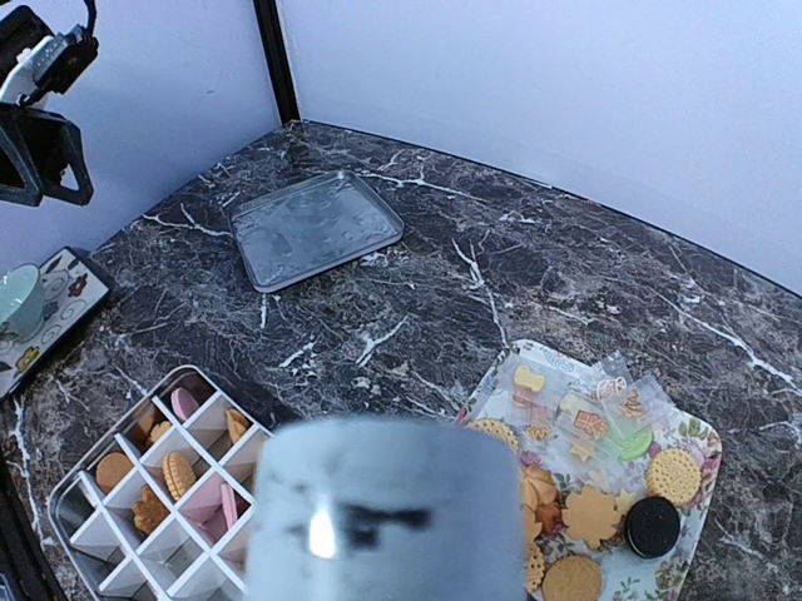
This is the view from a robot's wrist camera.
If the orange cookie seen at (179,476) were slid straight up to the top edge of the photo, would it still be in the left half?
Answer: yes
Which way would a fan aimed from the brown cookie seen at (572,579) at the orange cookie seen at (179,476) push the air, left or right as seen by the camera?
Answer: left
